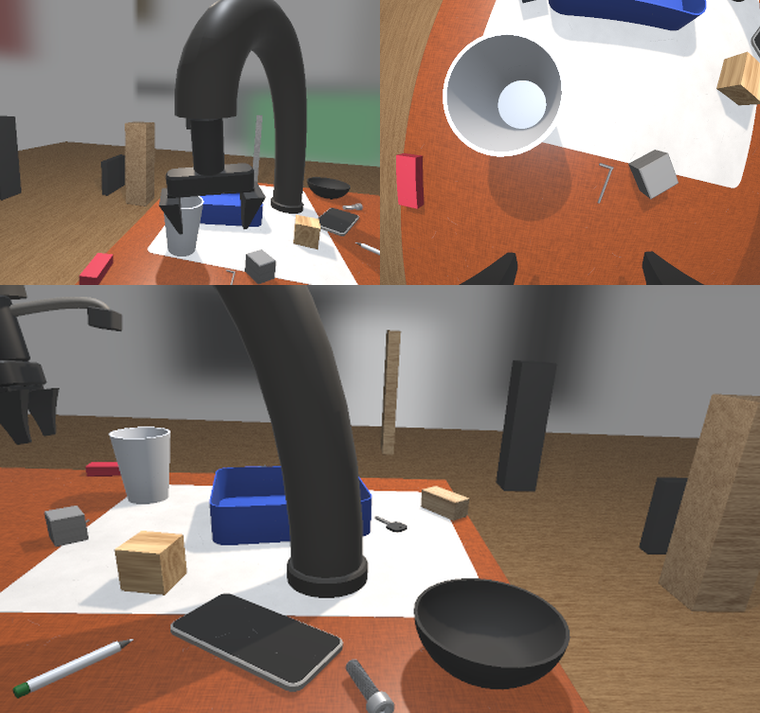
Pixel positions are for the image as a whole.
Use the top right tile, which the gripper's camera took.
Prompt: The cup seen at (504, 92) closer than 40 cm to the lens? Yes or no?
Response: Yes.

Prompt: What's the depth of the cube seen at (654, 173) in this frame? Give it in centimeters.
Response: 21.9 cm.

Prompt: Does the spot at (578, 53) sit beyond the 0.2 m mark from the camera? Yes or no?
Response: Yes.

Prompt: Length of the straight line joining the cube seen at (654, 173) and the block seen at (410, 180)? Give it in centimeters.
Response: 26.6 cm.

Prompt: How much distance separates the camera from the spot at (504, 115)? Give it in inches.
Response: 9.2 in.

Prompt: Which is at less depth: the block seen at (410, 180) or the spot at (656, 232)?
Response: The block seen at (410, 180).

